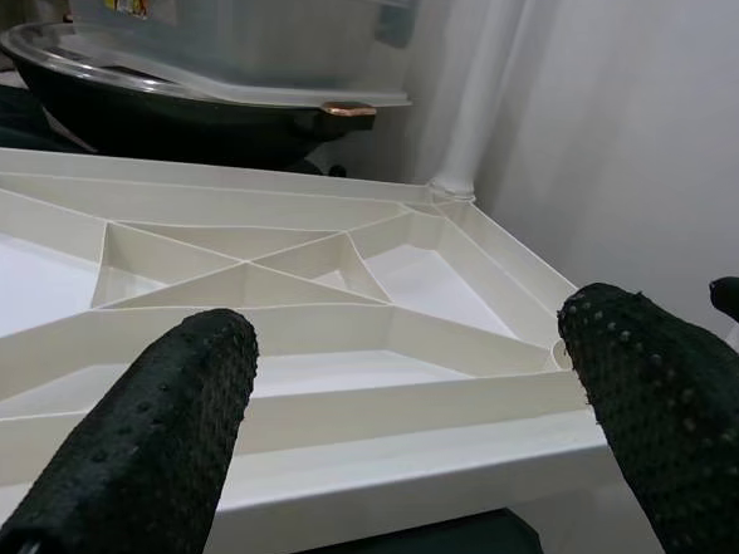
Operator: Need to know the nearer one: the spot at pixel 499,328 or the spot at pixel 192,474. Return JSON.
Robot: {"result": "spot at pixel 192,474"}
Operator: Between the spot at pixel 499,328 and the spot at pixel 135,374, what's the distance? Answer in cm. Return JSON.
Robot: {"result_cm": 31.3}
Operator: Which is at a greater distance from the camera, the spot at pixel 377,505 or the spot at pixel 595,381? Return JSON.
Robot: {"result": "spot at pixel 377,505"}
